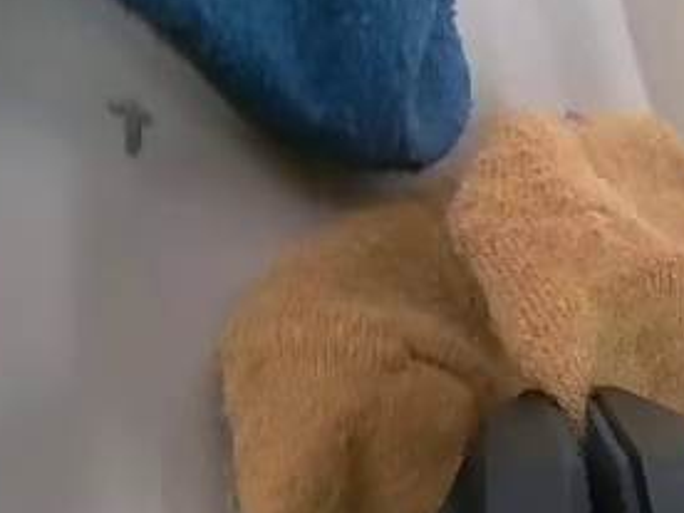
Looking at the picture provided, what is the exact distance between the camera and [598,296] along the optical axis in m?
0.103

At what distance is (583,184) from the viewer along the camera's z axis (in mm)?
111

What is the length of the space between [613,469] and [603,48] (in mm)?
279

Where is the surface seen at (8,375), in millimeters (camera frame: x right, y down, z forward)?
(-35, 13, 108)

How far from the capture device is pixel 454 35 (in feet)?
0.667

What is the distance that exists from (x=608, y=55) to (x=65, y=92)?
24.5 cm

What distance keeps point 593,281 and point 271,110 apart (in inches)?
2.75

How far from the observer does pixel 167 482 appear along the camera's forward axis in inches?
4.56

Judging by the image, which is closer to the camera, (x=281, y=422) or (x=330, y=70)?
(x=281, y=422)

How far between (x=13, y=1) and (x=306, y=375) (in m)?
0.059

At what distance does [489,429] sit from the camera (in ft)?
0.278

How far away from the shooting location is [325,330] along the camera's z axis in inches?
5.10

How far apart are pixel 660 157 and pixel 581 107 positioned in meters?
0.103

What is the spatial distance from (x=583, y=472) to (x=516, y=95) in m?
0.186

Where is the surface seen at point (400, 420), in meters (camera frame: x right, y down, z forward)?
(0.008, 0.021, 0.123)

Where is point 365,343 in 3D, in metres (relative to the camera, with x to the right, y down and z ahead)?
(0.004, 0.011, 0.128)

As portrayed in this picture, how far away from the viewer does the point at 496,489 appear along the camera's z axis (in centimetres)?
7.4

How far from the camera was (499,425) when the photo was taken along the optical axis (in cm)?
8.5

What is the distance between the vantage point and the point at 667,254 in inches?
4.26
